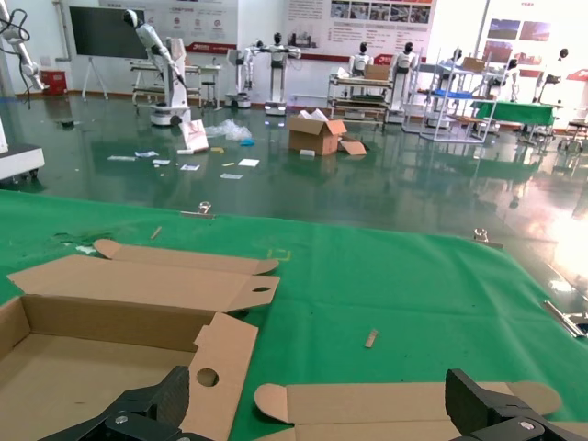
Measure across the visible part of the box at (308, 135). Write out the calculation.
True span ≈ 55.8 cm
Opposite edges: (289, 134), (337, 138)
Apparent span = √((337 − 289)² + (138 − 134)²) = 48 px
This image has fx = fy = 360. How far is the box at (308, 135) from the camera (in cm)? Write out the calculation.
Depth = focal length × true span ÷ apparent span = 360 × 55.8 ÷ 48 = 418.5 cm
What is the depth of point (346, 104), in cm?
526.1
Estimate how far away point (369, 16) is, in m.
5.258
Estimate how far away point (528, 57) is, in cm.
501.2
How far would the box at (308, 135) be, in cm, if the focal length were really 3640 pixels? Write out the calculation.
Depth = focal length × true span ÷ apparent span = 3640 × 55.8 ÷ 48 = 4231.5 cm
